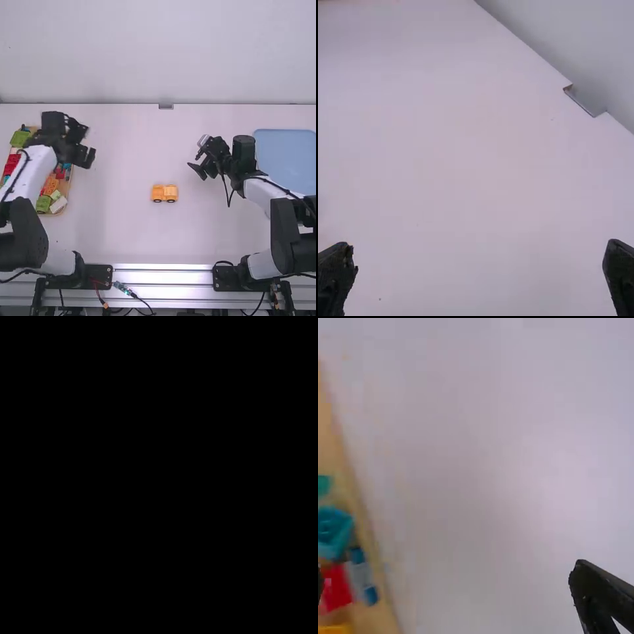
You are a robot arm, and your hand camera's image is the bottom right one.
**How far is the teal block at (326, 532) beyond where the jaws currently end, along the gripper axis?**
9.8 cm

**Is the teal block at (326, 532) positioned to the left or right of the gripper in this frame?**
Left

